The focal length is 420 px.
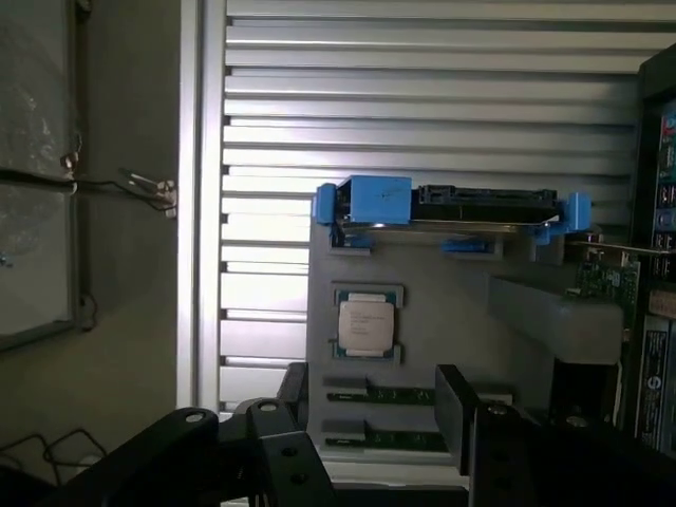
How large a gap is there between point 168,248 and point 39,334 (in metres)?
0.368

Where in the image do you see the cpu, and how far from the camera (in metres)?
[367, 322], 0.321 metres

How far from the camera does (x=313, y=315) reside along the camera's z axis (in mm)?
336

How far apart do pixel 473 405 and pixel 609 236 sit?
0.958 feet

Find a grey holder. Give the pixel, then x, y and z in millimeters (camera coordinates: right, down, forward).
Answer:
(444, 290), at (85, 26, 331)

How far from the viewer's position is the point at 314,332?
0.336 metres

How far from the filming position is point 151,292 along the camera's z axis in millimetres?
1172

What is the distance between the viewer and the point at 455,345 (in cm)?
33.2

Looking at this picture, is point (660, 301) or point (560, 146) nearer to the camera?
point (660, 301)

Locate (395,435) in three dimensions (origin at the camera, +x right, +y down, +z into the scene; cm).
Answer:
(4.7, 14.3, 33.4)

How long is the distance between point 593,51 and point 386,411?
0.330m

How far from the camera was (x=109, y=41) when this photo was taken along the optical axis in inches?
44.75

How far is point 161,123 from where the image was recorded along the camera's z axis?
1.133m

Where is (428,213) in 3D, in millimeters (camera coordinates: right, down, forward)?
(40, -20, 182)

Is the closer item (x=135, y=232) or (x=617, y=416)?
(x=617, y=416)

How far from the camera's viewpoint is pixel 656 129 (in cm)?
30.5

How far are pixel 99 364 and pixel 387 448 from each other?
1.150m

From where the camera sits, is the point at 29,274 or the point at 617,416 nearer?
the point at 617,416

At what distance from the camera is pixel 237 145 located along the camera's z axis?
342 mm
